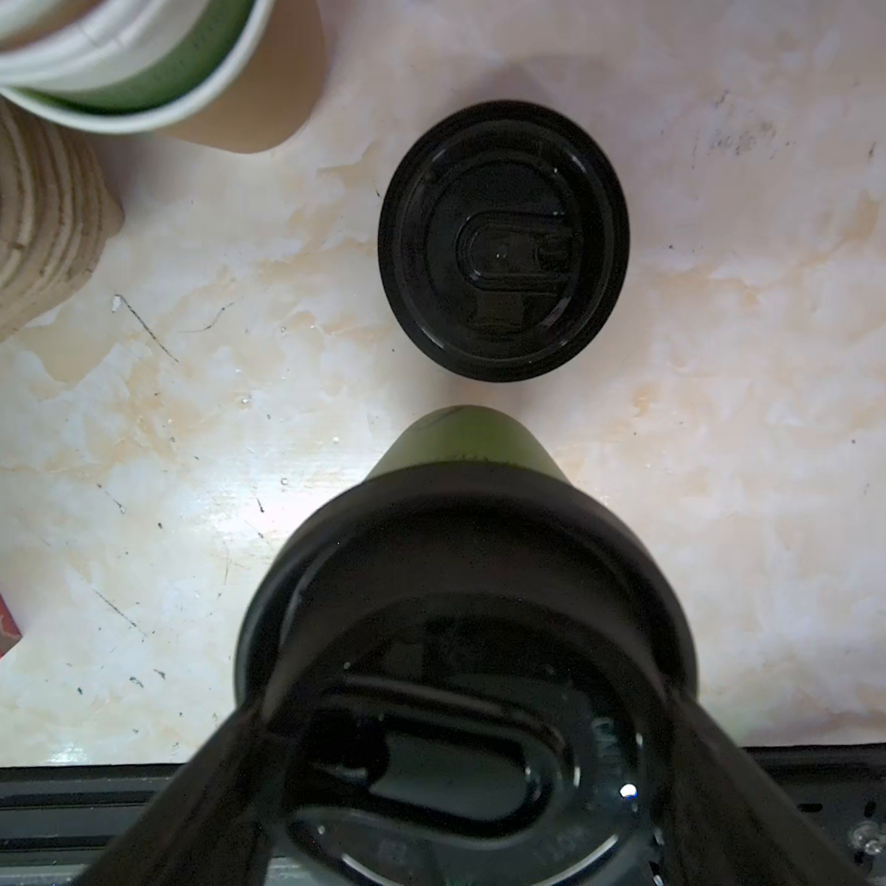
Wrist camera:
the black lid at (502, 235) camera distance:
19.2 cm
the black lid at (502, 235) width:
9.0 cm
